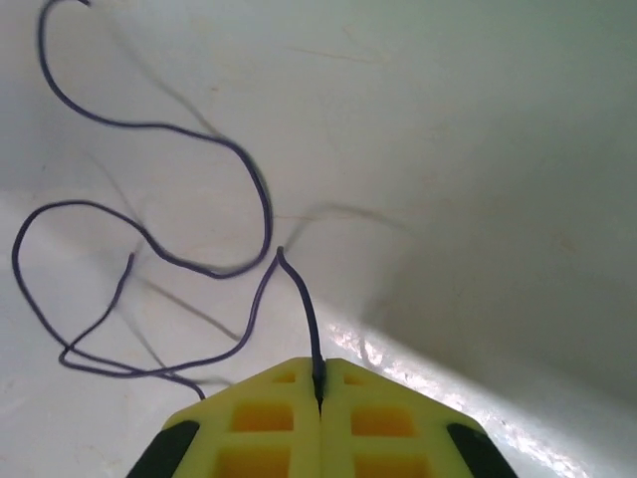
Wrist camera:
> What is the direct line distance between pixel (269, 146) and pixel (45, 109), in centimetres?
about 11.5 cm
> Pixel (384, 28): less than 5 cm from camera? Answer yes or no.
no
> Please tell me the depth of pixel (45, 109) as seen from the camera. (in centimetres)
about 16.5 cm
